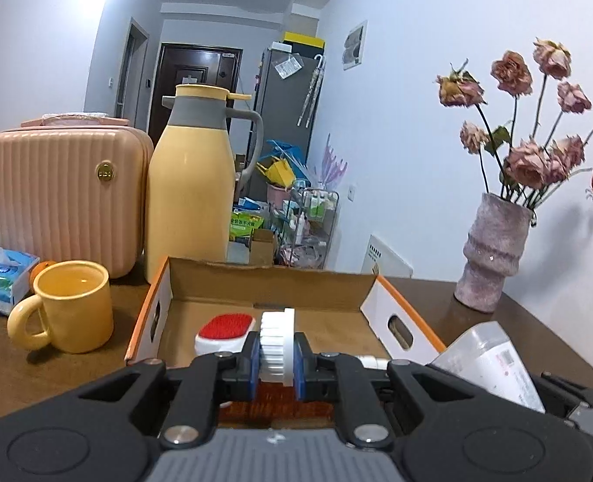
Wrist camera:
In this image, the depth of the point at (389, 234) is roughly 1.492 m.
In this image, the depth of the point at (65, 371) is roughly 0.265 m.
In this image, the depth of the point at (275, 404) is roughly 0.266 m.
